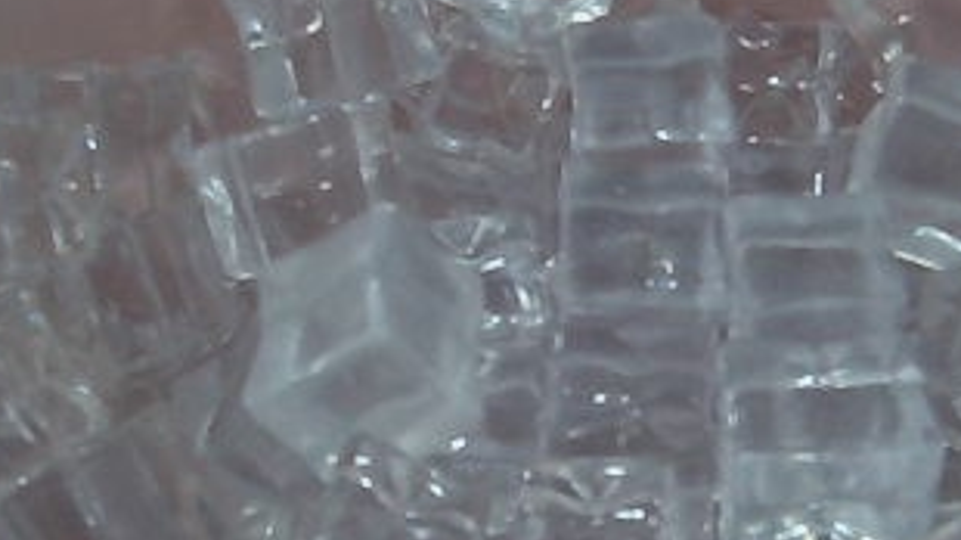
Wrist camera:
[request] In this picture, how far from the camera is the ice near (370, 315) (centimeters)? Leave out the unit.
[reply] 17
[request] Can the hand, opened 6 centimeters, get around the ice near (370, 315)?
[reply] Yes.
